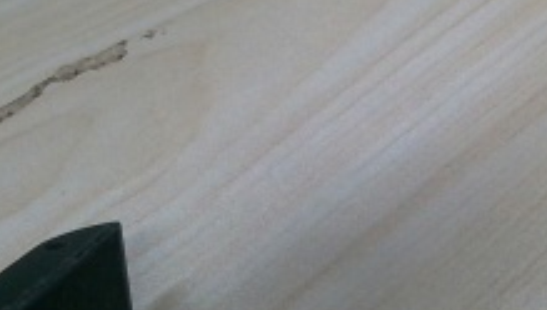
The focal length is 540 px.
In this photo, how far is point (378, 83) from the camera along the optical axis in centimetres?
12.5

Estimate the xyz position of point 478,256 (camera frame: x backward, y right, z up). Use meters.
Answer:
(-0.100, 0.040, -0.020)

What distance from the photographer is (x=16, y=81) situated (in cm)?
13.6

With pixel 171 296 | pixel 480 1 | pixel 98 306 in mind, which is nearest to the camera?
pixel 98 306

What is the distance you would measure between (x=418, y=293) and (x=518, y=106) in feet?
0.165

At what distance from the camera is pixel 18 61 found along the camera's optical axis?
13.9 cm

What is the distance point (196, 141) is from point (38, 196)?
34mm

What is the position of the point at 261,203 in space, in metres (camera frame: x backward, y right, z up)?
(-0.112, -0.002, -0.010)

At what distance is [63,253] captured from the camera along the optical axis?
3.06 inches

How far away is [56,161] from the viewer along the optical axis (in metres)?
0.123

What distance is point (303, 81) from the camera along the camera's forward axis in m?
0.127

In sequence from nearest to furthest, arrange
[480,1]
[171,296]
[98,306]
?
1. [98,306]
2. [171,296]
3. [480,1]

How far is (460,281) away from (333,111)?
0.047 meters

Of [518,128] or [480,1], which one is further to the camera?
[480,1]

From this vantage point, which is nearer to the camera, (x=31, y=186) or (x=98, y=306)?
(x=98, y=306)

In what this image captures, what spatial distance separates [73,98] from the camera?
0.132 metres

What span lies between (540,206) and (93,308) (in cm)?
8.4

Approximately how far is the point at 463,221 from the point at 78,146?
0.274 ft

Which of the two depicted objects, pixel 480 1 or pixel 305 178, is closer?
pixel 305 178

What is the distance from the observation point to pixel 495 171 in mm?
110

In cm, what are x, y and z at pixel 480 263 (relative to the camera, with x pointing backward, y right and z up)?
(-10.0, 4.0, -2.1)

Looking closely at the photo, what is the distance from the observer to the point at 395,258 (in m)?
0.102

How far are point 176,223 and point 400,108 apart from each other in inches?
2.14
